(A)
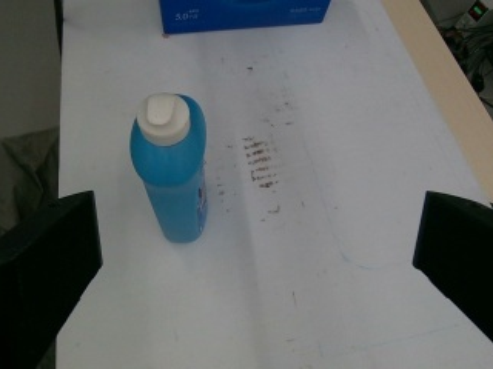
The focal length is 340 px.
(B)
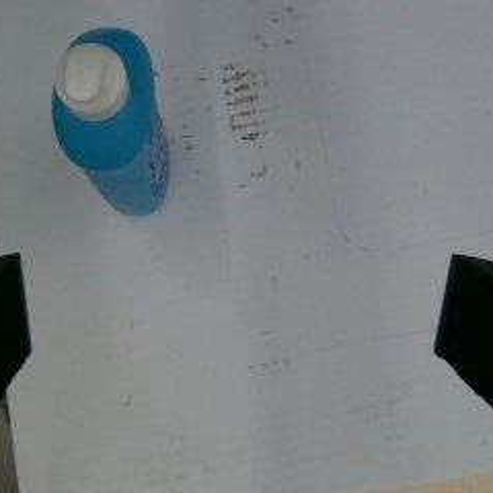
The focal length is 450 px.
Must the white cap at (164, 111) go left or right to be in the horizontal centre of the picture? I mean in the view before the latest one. right
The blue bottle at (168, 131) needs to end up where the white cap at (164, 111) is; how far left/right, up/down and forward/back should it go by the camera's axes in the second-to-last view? 0.2 centimetres to the left / 1.1 centimetres up / 0.6 centimetres back
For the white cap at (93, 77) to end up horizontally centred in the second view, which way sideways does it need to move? right
